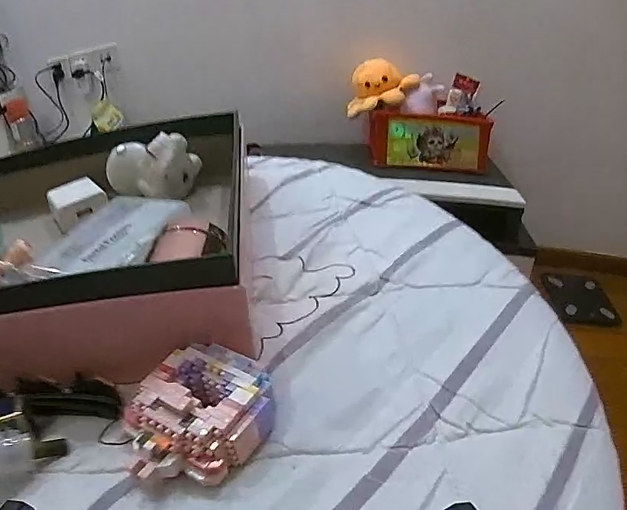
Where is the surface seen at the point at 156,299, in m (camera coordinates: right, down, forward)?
(-0.060, 0.016, 0.174)

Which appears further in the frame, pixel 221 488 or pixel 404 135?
pixel 404 135

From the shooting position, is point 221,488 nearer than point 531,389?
Yes

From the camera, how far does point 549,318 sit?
0.768 feet

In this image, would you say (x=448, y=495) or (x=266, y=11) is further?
(x=266, y=11)

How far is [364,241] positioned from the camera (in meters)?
0.288

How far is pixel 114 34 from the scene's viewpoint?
1252 mm

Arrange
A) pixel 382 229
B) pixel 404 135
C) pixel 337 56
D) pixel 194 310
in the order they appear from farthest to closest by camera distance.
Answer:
pixel 337 56 → pixel 404 135 → pixel 382 229 → pixel 194 310

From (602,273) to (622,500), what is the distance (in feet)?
5.841

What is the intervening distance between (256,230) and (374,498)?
0.198m

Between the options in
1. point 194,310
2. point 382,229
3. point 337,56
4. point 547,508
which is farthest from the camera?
point 337,56

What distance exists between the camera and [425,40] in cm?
127.7

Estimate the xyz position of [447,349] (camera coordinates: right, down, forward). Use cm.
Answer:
(6.2, 4.0, 20.8)

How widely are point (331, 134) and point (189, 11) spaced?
1.853ft

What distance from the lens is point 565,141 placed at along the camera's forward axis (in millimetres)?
1394

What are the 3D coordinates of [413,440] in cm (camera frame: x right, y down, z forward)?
(3.9, 6.7, 16.5)

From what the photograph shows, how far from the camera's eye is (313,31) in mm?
1274

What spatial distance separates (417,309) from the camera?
0.233m

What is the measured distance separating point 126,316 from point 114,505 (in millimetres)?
74

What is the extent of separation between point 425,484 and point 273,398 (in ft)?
0.217

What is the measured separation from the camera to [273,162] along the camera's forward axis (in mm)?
415

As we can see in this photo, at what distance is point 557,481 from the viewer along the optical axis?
0.481 feet

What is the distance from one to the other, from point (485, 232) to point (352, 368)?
1.080m
